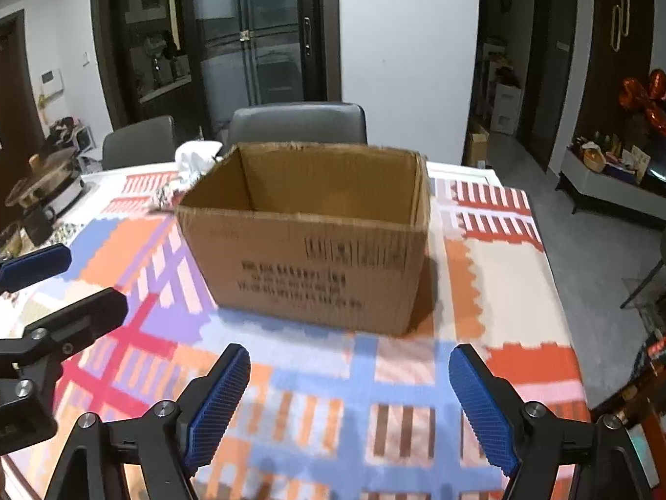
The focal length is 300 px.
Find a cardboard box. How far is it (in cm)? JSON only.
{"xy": [313, 233], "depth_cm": 23.5}
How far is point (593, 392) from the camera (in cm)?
86.8
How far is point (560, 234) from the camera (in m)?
1.631
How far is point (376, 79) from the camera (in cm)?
117.7
